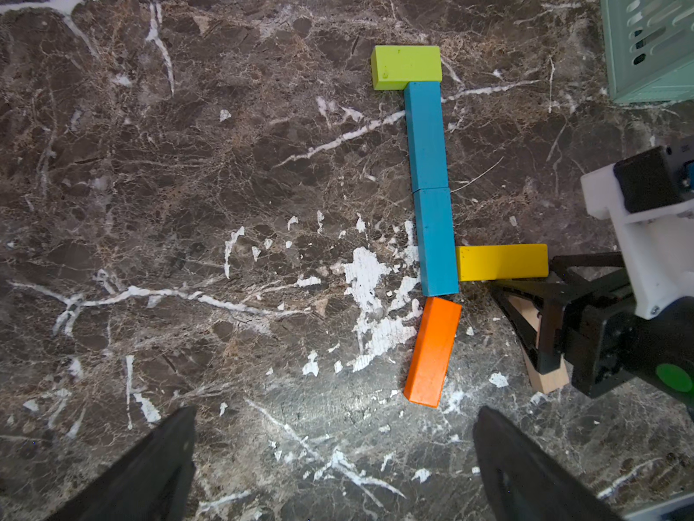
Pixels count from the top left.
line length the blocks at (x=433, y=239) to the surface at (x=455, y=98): 13 cm.
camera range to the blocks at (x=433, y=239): 26 cm.
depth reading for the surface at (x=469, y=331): 29 cm.
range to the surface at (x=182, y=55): 24 cm.
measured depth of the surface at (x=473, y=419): 29 cm.
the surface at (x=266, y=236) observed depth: 25 cm.
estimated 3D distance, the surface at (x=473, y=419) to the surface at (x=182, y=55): 41 cm.
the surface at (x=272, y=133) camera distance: 25 cm.
